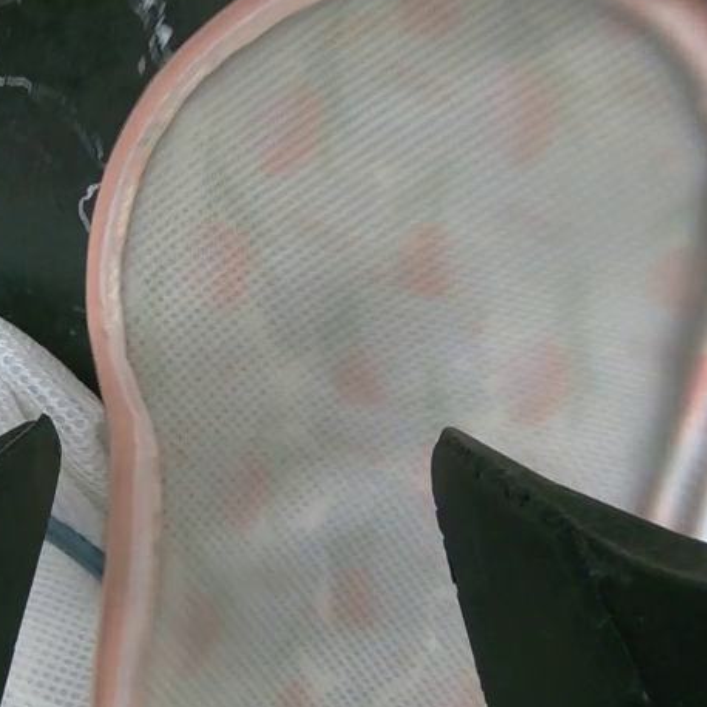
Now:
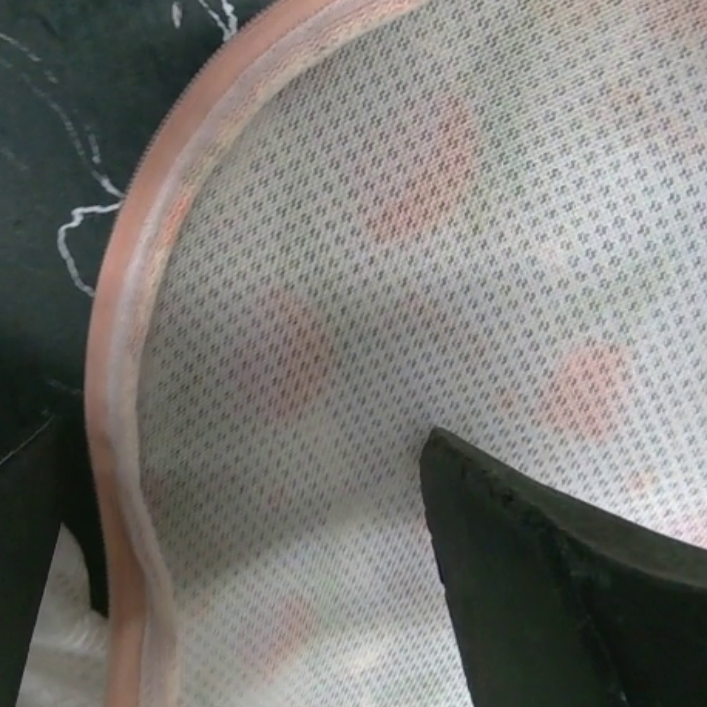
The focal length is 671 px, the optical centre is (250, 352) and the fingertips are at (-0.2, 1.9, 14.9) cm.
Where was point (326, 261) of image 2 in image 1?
[237, 193]
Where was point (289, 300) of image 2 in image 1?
[217, 222]
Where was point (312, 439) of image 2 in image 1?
[246, 324]
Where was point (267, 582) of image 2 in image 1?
[229, 449]
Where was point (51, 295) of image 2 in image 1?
[74, 246]
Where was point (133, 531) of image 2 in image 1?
[125, 391]
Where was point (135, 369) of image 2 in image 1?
[117, 264]
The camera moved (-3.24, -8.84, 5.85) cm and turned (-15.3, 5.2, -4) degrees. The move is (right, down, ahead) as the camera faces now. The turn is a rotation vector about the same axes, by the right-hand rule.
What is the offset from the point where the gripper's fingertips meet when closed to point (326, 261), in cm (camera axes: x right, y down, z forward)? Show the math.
Match in image 1: (237, 193)
Lens distortion: small
Without the rotation = (237, 193) rotated by (15.3, -5.2, 4) degrees = (190, -19)
Shift in y = -19 - 261 = -280 px
Pixels from centre = -19 - 352 = -371 px
Depth = (focal length * move down - pixels from centre * move ahead) / shift = (671 * (-8.84) - (-371) * 5.85) / (-280) = (-5931.64 - (-2170.35)) / (-280) = -3761.29 / (-280) = 13.4 cm
Right of the camera = (x - centre x) * depth / focal length = (326 - 250) * 13.4 / 671 = 1.5 cm
Down from the camera = (y - centre y) * depth / focal length = (261 - 352) * 13.4 / 671 = -1.8 cm
Offset = (right, down, depth) - fingertips = (1.5, -1.8, 13.4) - (-0.2, 1.9, 14.9) = (1.7, -3.7, -1.5) cm
Would closing now pinch that exact spot? no
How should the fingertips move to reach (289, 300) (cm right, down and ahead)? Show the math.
Match in image 1: (217, 222)
Lens distortion: small
Without the rotation = (217, 222) rotated by (15.3, -5.2, 4) degrees = (166, 14)
Shift in y = 14 - 300 = -286 px
Pixels from centre = 14 - 352 = -338 px
Depth = (focal length * move down - pixels from centre * move ahead) / shift = (671 * (-8.84) - (-338) * 5.85) / (-286) = (-5931.64 - (-1977.3)) / (-286) = -3954.34 / (-286) = 13.8 cm
Right of the camera = (x - centre x) * depth / focal length = (289 - 250) * 13.8 / 671 = 0.8 cm
Down from the camera = (y - centre y) * depth / focal length = (300 - 352) * 13.8 / 671 = -1.1 cm
Offset = (right, down, depth) - fingertips = (0.8, -1.1, 13.8) - (-0.2, 1.9, 14.9) = (1.0, -3.0, -1.1) cm
Would closing now pinch that exact spot? no
